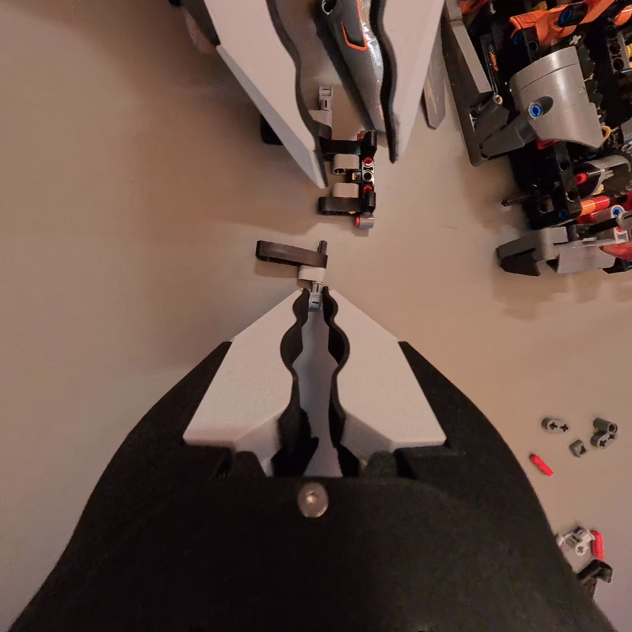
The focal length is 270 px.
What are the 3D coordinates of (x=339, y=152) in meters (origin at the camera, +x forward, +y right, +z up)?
(0.149, 0.013, 0.092)

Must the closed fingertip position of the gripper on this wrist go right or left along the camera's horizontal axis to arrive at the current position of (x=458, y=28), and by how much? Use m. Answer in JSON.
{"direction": "right", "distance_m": 0.081}

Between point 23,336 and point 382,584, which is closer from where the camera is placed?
point 382,584

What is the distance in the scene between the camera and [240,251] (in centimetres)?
15.3

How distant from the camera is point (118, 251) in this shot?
0.147 metres

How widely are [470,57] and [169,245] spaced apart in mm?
200

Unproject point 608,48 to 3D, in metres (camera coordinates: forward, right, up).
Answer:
(0.133, 0.147, 0.134)

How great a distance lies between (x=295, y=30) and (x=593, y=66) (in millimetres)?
157

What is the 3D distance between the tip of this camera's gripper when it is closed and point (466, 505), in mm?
118

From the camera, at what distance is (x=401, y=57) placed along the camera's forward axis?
3.62 inches

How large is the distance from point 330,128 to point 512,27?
0.120m

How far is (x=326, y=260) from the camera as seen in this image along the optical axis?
0.150 m

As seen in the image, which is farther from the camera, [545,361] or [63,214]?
[545,361]

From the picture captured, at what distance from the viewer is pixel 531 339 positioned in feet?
0.549

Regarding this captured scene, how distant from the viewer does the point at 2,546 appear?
5.54 inches

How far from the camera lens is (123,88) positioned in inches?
5.80

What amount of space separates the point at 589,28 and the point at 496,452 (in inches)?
8.71

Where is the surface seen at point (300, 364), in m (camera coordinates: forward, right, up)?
(0.155, -0.009, -0.028)

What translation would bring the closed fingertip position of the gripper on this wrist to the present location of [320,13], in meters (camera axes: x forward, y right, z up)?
(0.001, 0.002, 0.161)

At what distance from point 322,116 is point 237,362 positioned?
0.146 meters

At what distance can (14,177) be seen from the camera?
0.142 m

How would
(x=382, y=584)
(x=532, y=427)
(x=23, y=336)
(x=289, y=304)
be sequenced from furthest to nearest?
(x=532, y=427)
(x=23, y=336)
(x=289, y=304)
(x=382, y=584)

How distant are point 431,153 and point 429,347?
11.9cm

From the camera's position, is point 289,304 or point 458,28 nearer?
point 289,304

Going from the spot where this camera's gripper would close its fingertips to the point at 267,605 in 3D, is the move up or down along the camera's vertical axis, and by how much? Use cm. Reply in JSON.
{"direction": "down", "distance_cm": 5.6}

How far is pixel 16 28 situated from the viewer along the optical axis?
5.61 inches

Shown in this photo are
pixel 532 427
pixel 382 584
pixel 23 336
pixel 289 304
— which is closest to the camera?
pixel 382 584
